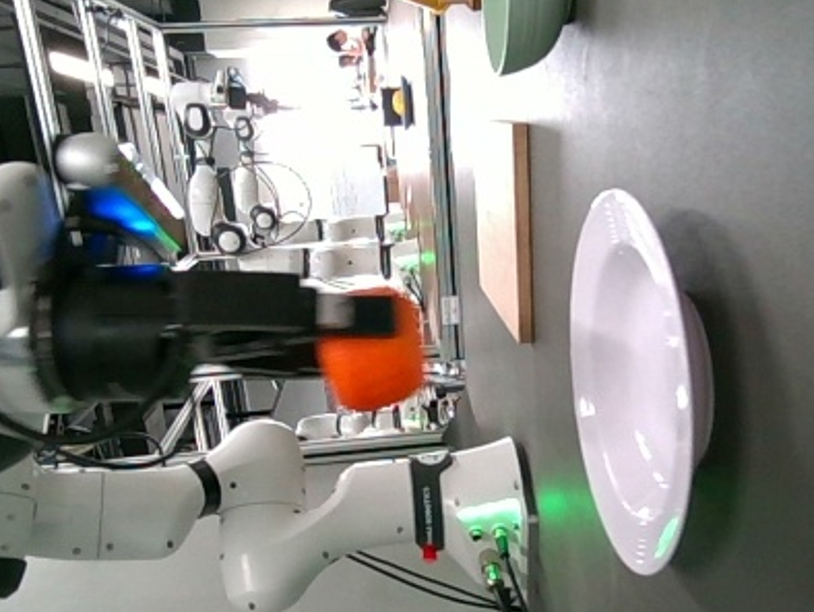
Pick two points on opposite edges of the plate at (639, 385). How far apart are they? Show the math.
Real size ≈ 20.0 cm
Edges: (627, 192), (656, 573)
Size in the image = √((656 - 627)² + (573 - 192)²) = 382 px
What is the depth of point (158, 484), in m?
0.974
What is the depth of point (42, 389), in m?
0.369
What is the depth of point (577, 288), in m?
0.536
